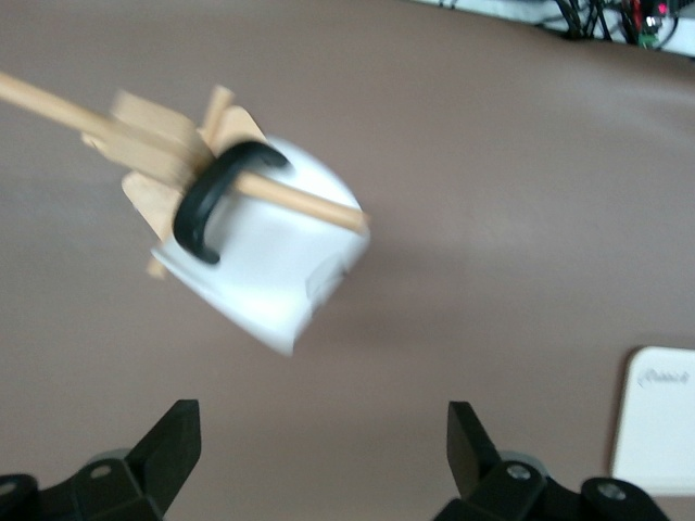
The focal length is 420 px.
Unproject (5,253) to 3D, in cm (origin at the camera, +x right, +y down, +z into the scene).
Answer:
(-36.8, -1.2, 44.5)

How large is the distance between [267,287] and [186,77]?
0.364 meters

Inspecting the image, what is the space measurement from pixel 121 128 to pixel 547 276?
1.819 feet

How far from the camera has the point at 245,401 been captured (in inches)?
19.91

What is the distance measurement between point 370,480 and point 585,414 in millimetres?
326

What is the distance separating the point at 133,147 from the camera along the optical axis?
0.507ft

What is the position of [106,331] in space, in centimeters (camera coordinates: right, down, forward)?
(-27.4, 7.5, 47.0)

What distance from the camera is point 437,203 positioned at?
536mm

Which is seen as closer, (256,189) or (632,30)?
(256,189)

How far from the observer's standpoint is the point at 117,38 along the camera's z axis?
1.482 feet

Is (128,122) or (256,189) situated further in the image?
(256,189)

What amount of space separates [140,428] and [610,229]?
66.4cm

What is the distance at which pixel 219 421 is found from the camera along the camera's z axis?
501 mm

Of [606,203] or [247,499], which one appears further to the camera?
[606,203]

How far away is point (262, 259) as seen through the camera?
0.211 m

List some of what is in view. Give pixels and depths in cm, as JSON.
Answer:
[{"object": "cup", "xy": [272, 272], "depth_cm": 21.4}]

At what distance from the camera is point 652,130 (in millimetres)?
592

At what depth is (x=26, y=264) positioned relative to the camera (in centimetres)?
44.9
